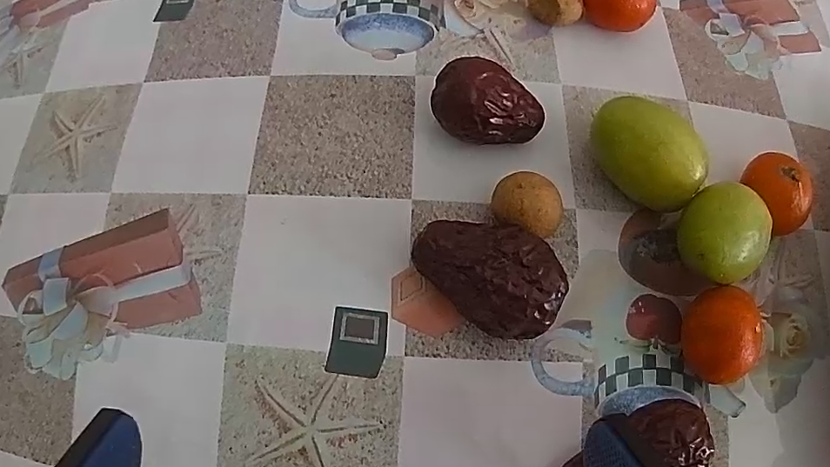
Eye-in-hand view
The length of the wrinkled dark brown fruit located at (501, 274) is about 0.054 metres.
The breadth of the wrinkled dark brown fruit located at (501, 274) is about 0.035 metres.
In the real scene, the wrinkled dark brown fruit located at (501, 274) and the dark wrinkled date located at (675, 427) are separated by 0.078 metres, point to point.
